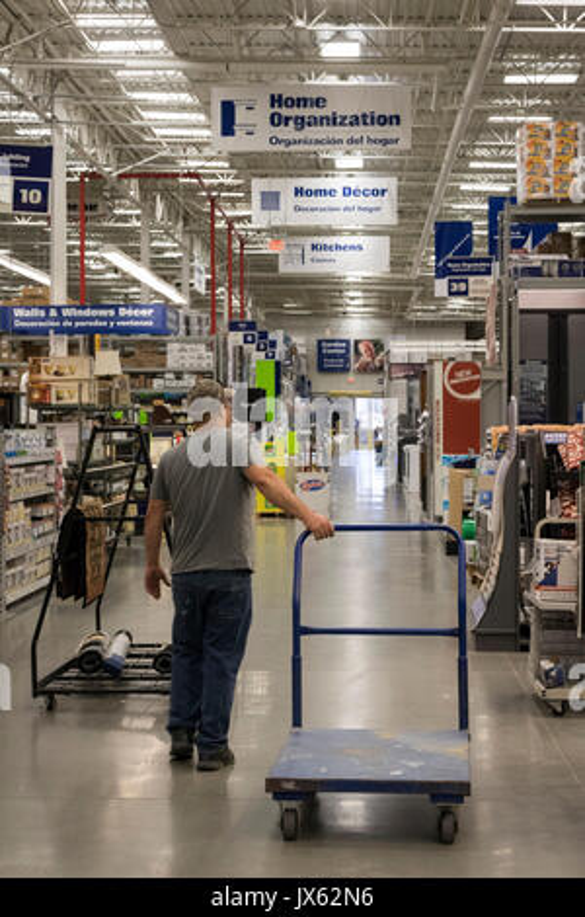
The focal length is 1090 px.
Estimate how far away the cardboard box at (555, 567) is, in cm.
554.7
